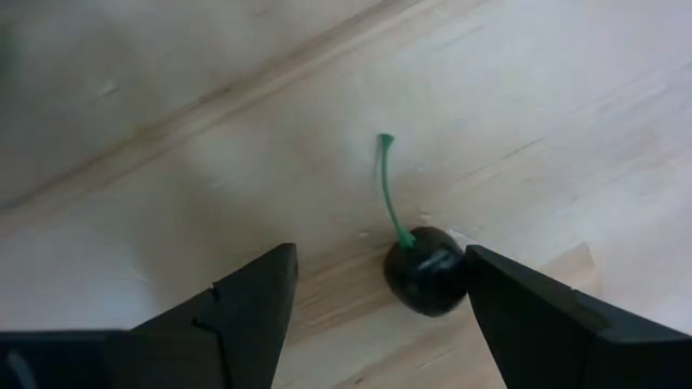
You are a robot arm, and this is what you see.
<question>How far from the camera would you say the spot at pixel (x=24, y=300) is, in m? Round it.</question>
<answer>Approximately 0.10 metres</answer>
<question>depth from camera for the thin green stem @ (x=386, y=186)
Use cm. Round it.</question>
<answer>Approximately 11 centimetres</answer>
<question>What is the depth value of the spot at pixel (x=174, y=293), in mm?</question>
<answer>Approximately 106 millimetres</answer>
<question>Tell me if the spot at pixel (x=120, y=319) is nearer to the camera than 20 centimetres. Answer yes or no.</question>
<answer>Yes</answer>
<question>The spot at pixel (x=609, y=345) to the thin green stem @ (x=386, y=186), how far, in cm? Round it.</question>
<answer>Approximately 7 centimetres</answer>
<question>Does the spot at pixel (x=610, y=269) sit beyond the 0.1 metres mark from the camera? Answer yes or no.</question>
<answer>Yes</answer>
